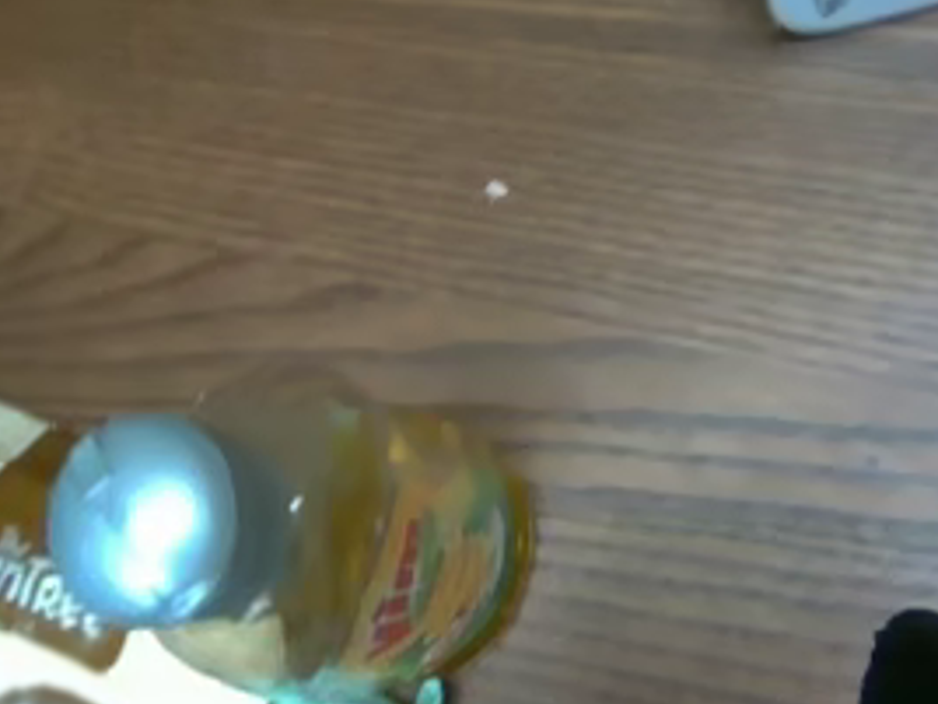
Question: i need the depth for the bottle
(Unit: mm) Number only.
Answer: 177

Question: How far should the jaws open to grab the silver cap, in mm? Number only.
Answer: 28

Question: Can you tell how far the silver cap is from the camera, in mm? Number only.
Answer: 157

